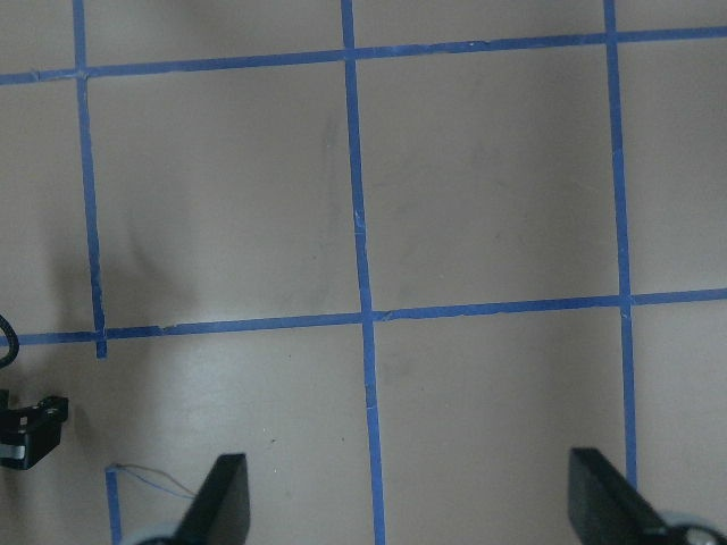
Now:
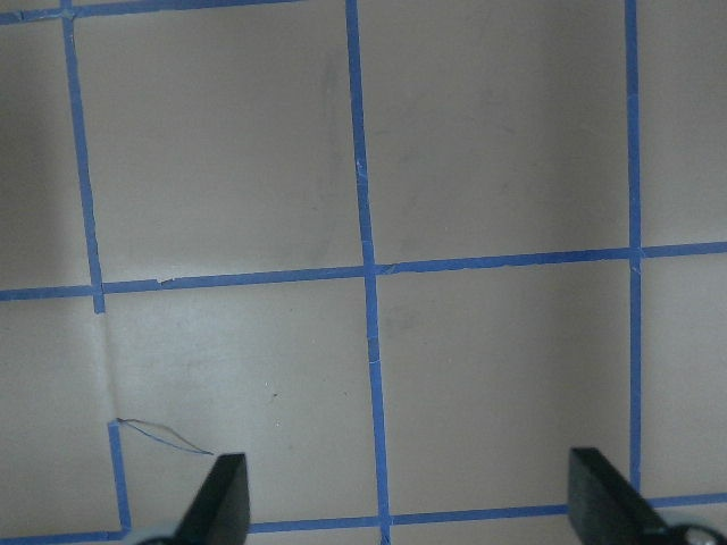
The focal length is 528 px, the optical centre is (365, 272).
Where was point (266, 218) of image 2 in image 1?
[267, 266]
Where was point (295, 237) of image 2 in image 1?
[295, 285]
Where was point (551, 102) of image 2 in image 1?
[540, 157]
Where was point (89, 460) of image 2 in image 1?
[86, 507]
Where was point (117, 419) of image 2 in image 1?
[115, 465]
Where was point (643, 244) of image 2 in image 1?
[633, 292]
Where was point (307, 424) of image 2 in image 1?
[304, 470]
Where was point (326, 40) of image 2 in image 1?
[326, 99]
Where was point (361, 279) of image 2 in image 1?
[359, 326]
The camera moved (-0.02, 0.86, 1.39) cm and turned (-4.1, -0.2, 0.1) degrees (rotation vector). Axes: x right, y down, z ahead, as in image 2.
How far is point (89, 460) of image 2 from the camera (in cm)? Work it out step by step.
Same point in image 1: (86, 507)
Lens distortion: small
Without the rotation = (86, 507) rotated by (4.1, 0.2, -0.1) degrees = (97, 463)
Shift in x = 97 − 89 = 8 px, too small to triangulate
Estimated depth ≈ 49.7 cm
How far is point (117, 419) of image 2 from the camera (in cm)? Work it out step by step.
Same point in image 1: (115, 465)
Lens distortion: small
Without the rotation = (115, 465) rotated by (4.1, 0.2, -0.1) degrees = (123, 423)
Shift in x = 123 − 117 = 6 px, too small to triangulate
Estimated depth ≈ 49.3 cm
